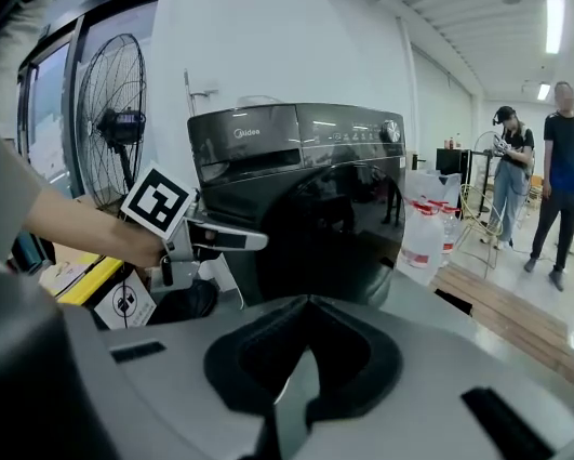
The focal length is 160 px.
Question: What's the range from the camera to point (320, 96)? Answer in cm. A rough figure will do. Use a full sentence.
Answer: Point (320, 96) appears at a camera distance of 94 centimetres.

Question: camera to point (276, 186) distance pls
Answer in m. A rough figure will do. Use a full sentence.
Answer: Along the camera's viewing axis, point (276, 186) is 0.33 metres out.

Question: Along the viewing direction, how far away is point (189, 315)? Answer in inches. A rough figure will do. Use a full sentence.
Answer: Measured from the camera, point (189, 315) is 34 inches away.

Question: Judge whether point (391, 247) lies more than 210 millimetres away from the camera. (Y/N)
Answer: Y.

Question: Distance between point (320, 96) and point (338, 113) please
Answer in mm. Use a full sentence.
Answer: The actual distance between point (320, 96) and point (338, 113) is close to 956 millimetres.

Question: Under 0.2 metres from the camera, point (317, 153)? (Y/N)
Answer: N.

